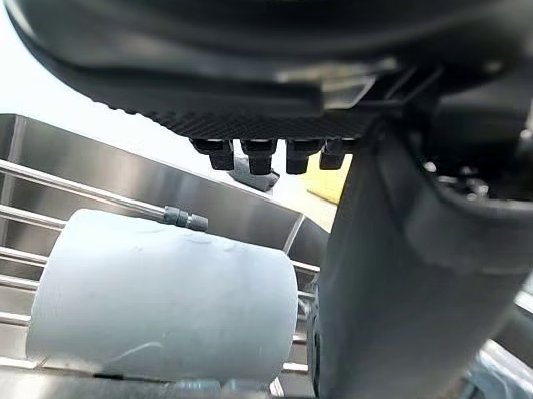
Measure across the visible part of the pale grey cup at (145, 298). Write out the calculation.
Physical size ≈ 12.3 cm
Endpoints: (39, 286), (296, 315)
Size in pixels = sqrt((296 - 39)^2 + (315 - 286)^2) = 259 px
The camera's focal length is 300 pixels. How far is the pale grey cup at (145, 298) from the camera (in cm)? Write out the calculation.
Depth = focal length * physical size / size in pixels = 300 * 12.3 / 259 = 14.2 cm
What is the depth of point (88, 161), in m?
0.355
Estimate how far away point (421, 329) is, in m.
0.059
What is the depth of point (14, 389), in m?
0.074
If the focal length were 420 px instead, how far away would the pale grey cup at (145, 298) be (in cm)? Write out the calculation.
Depth = focal length * physical size / size in pixels = 420 * 12.3 / 259 = 19.9 cm
